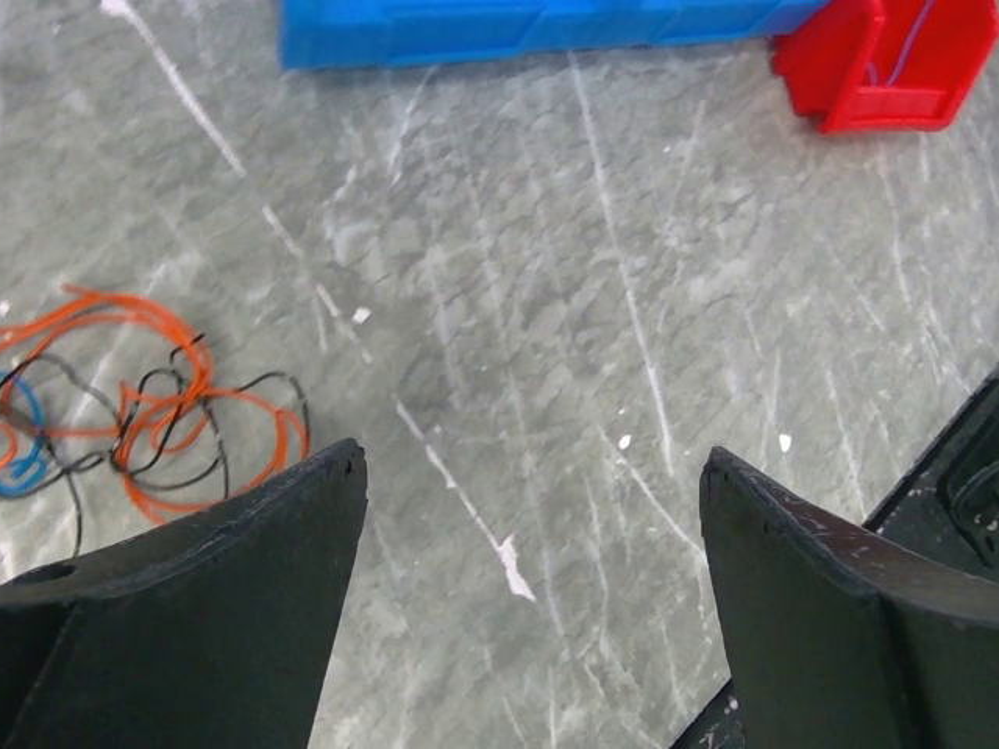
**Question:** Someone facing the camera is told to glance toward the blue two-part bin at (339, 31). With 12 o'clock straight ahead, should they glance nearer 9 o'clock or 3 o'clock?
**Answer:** 3 o'clock

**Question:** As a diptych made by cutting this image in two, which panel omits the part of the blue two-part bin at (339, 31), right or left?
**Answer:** right

